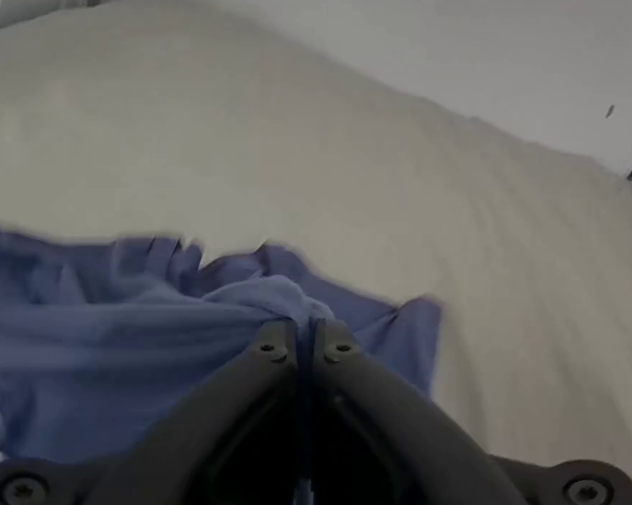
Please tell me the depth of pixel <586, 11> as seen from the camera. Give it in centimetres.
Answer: Relative to the camera, pixel <586, 11> sits at a depth of 82.2 centimetres.
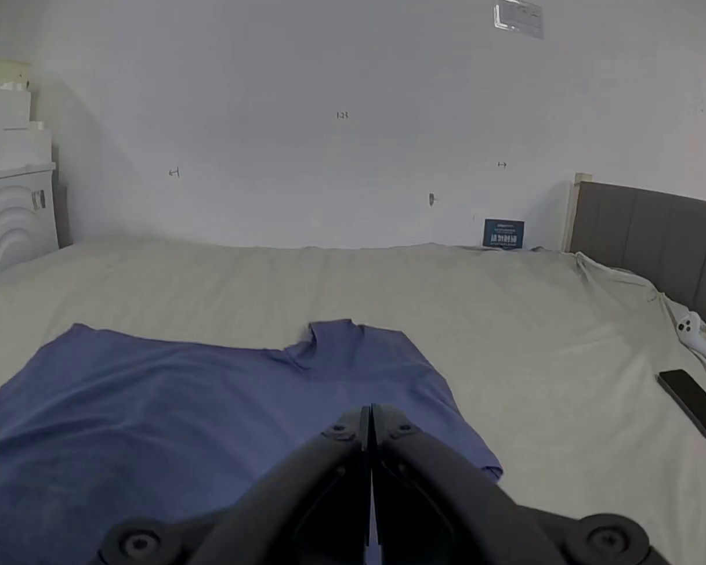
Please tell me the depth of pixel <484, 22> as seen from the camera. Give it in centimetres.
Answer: Relative to the camera, pixel <484, 22> sits at a depth of 91.7 centimetres.
